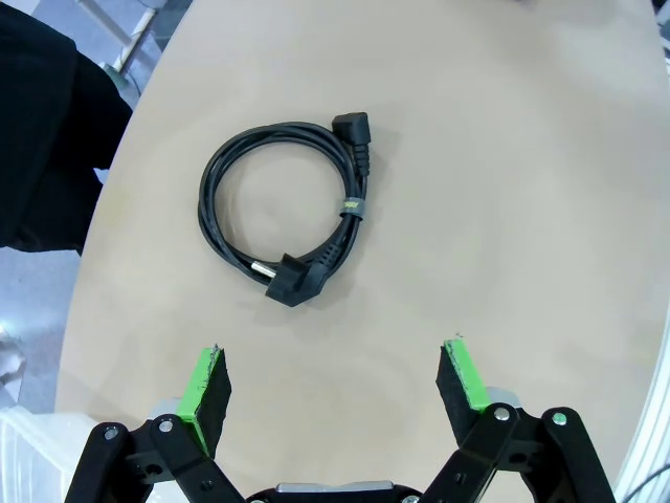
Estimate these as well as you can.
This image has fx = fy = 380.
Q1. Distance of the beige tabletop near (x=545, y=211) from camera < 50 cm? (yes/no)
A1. Yes.

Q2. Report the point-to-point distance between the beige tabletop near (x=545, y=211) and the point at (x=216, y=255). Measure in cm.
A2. About 29.2 cm, straight-line.

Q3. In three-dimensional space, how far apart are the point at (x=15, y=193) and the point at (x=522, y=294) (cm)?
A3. I get 64.1 cm.

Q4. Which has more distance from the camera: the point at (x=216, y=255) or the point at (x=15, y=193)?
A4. Looks like the point at (x=15, y=193).

